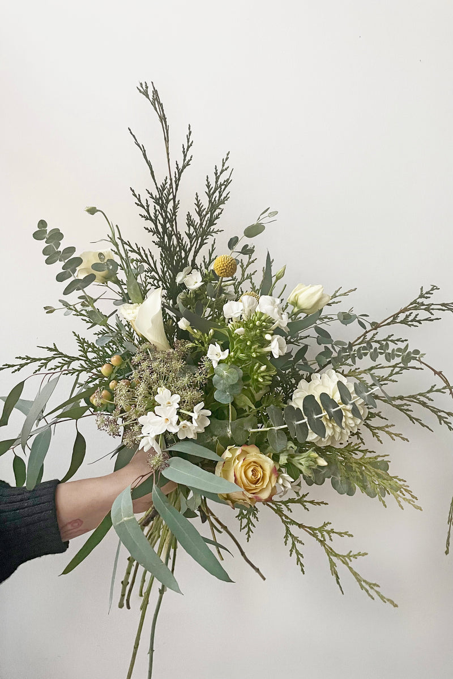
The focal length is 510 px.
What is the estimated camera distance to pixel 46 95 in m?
1.02

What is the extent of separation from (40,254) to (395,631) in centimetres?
102

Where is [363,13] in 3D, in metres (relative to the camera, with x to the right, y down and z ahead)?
(0.26, -0.63, 0.98)

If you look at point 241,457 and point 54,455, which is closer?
point 241,457

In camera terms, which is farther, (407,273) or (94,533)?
(407,273)

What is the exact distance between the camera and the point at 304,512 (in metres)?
1.00

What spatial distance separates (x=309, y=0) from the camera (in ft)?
3.23

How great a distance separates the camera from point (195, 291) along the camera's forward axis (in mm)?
791

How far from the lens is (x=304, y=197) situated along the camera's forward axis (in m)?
0.99

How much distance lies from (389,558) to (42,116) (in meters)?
1.10

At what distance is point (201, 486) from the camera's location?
657mm

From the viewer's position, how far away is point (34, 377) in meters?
1.02

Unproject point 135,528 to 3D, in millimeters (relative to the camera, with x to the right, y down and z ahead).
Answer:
(-116, 242, 650)

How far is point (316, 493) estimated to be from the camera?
0.99m

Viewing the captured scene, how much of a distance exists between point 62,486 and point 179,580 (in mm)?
345

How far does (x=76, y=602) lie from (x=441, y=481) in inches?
29.8

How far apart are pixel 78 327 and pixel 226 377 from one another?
0.45 metres

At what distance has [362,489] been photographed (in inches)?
29.9

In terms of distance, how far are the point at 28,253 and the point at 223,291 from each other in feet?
1.53

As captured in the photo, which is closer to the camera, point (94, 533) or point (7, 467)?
point (94, 533)

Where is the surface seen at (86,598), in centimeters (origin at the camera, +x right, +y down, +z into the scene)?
(-28, 52, 102)
